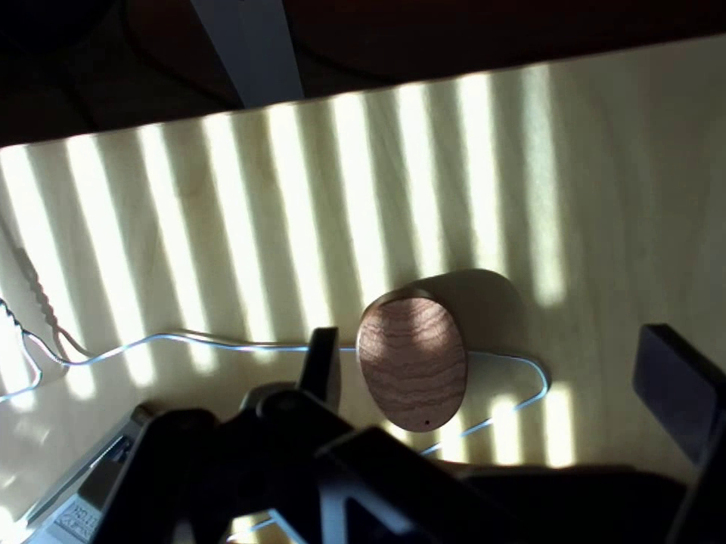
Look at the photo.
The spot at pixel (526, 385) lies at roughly 294 millimeters from the camera.
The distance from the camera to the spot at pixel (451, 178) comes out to 268 millimeters.
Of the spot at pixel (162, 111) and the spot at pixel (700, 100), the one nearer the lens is the spot at pixel (700, 100).
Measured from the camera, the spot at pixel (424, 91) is 258 millimeters away.
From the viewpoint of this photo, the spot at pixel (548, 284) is 282 millimeters away.
